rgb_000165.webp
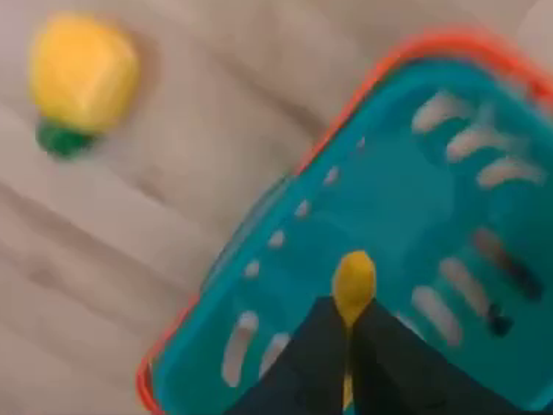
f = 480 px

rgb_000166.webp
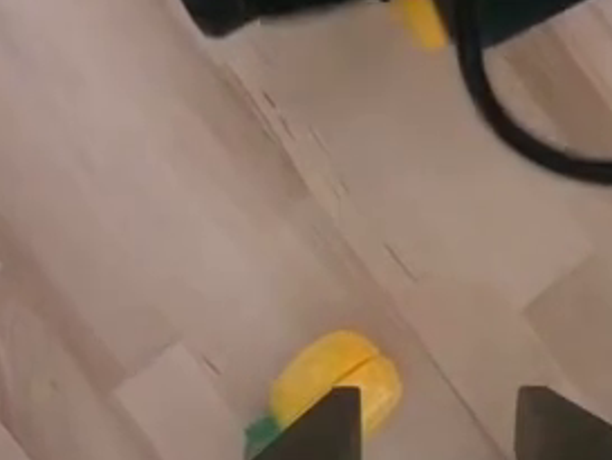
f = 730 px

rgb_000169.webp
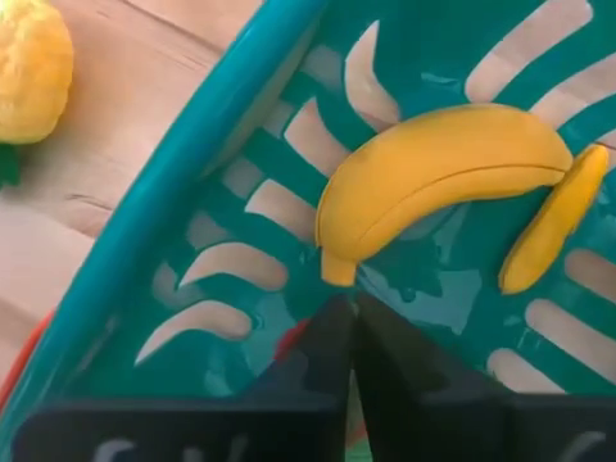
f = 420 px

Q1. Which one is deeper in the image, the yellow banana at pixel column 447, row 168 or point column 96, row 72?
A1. point column 96, row 72

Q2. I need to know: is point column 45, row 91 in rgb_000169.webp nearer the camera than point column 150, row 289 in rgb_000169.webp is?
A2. yep

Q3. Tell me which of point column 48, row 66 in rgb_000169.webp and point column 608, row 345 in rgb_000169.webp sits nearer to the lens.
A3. point column 48, row 66 in rgb_000169.webp

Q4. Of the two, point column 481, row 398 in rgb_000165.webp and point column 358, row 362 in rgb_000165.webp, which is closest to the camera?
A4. point column 481, row 398 in rgb_000165.webp

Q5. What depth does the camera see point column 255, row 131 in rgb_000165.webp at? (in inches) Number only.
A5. 10.9

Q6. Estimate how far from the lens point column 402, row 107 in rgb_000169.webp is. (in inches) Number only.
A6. 6.5

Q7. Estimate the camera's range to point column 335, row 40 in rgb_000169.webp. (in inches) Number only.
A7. 6.3

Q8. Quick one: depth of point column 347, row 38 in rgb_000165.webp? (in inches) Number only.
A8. 10.2

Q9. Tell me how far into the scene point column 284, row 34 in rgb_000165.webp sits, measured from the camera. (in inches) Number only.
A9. 10.2

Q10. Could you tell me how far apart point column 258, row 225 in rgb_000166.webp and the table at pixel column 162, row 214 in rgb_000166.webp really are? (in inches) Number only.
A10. 1.8

